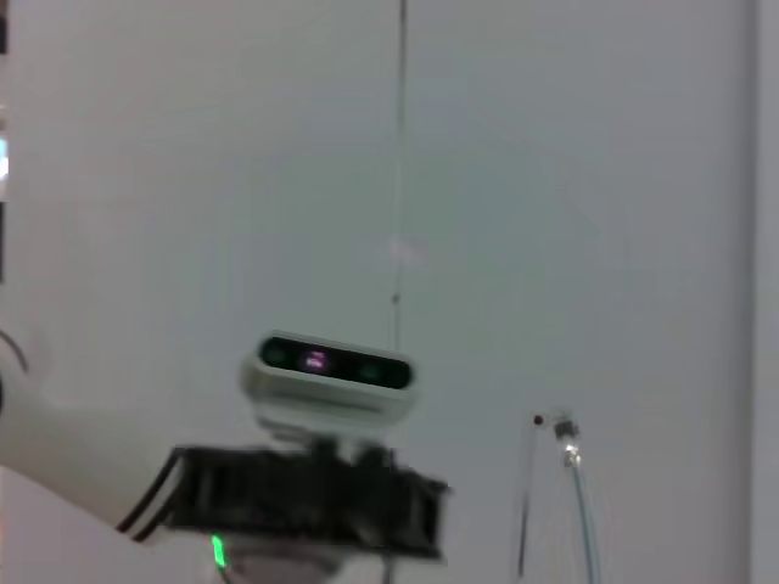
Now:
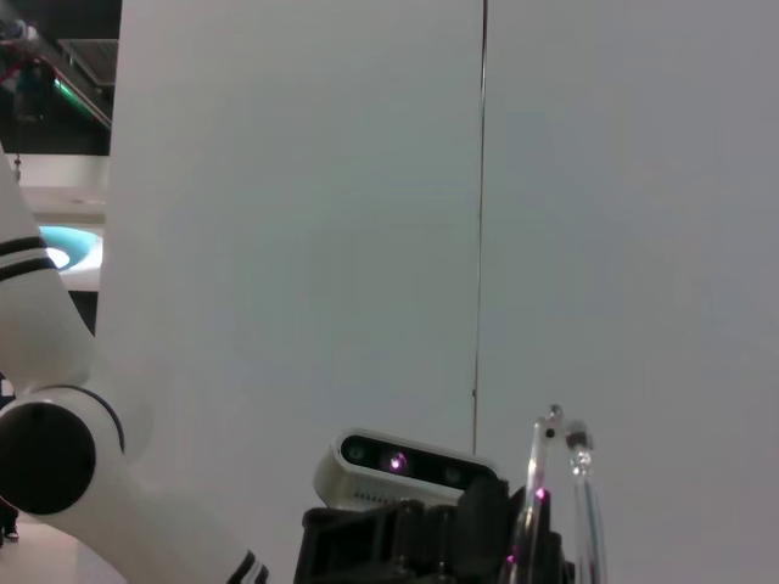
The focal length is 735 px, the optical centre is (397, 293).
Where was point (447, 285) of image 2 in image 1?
[366, 200]
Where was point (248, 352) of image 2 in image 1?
[166, 270]
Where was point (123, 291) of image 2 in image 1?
[28, 209]
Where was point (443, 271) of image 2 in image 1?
[362, 186]
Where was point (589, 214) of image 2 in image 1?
[505, 127]
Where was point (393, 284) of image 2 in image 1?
[312, 199]
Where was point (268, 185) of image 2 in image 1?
[177, 96]
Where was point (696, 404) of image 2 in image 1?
[602, 311]
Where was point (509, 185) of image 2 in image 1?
[427, 97]
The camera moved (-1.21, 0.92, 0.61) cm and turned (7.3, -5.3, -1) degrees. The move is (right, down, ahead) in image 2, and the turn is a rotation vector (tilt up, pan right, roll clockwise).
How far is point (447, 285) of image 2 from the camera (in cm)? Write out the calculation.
Same point in image 1: (366, 200)
Lens distortion: small
Corrected for the turn = (366, 200) rotated by (-7.3, 5.3, 1) degrees = (435, 294)
Shift in x = 435 - 447 = -12 px
Pixels from centre = 435 - 397 = 38 px
Depth = (focal length · move right - pixels from centre · move ahead) / shift = (735 · (-1.21) - 38 · 0.61) / (-12) = (-889.35 - 23.18) / (-12) = -912.53 / (-12) = 76.0 cm
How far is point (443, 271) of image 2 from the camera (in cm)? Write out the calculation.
Same point in image 1: (362, 186)
Lens distortion: small
Corrected for the turn = (362, 186) rotated by (-7.3, 5.3, 1) degrees = (431, 280)
Shift in x = 431 - 443 = -12 px
Pixels from centre = 431 - 397 = 34 px
Depth = (focal length · move right - pixels from centre · move ahead) / shift = (735 · (-1.21) - 34 · 0.61) / (-12) = (-889.35 - 20.74) / (-12) = -910.09 / (-12) = 75.8 cm
